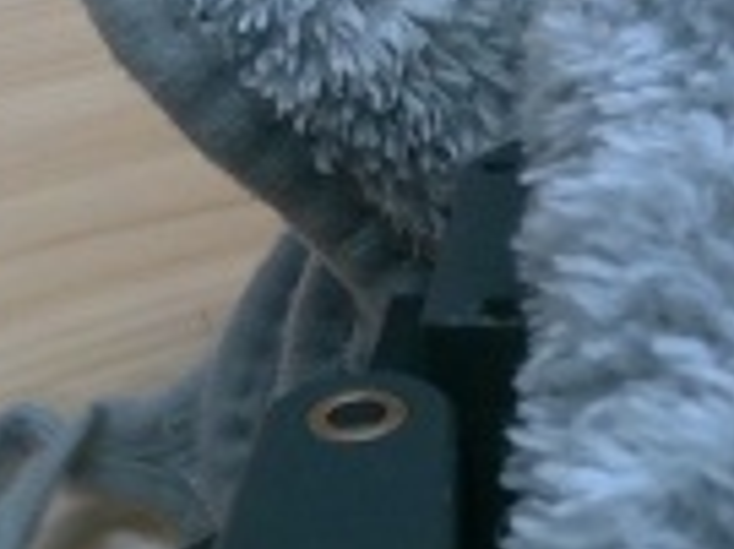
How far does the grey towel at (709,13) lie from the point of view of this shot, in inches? Approx. 3.2 in
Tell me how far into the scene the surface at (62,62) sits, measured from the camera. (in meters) Approx. 0.210 m
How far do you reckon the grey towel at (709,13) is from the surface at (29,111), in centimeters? Approx. 14.6 cm
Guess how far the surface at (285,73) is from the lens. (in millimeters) Approx. 103 mm
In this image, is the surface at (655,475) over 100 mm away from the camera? No
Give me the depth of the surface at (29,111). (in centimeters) Approx. 20.5 cm
